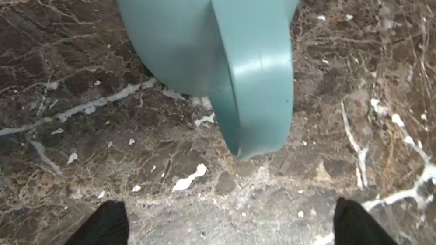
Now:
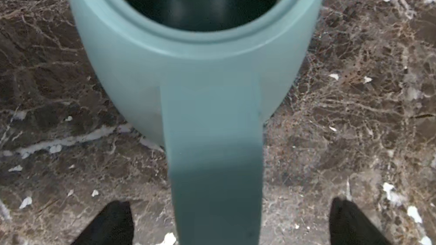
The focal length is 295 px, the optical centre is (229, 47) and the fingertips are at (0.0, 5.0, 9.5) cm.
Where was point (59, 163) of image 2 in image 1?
[95, 122]
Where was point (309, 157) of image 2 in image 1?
[308, 87]
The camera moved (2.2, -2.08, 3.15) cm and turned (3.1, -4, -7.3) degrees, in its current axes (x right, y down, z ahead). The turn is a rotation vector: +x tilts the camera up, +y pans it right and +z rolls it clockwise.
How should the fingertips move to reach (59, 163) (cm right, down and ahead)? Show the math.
In image 1: (95, 122)
Lens distortion: small
With the camera's turn undone = (95, 122) rotated by (-3.1, 4, 7.3) degrees = (108, 121)
Parallax in x = 108 − 59 = 49 px
Pixels from centre = 108 − 229 = -121 px
Depth = (focal length × move right − pixels from centre × move ahead) / parallax = (295 × 2.2 − (-121) × 3.15) / 49 = (649 − (-381.15)) / 49 = 1030.15 / 49 = 21.0 cm
Right of the camera ≈ -12.1 cm
Down from the camera ≈ 7.8 cm
From the fingertips = (right, down, depth) − fingertips = (-12.1, 7.8, 21.0) − (0.0, 5.0, 9.5) = (-12.1, 2.8, 11.5) cm
Between the fingers? no
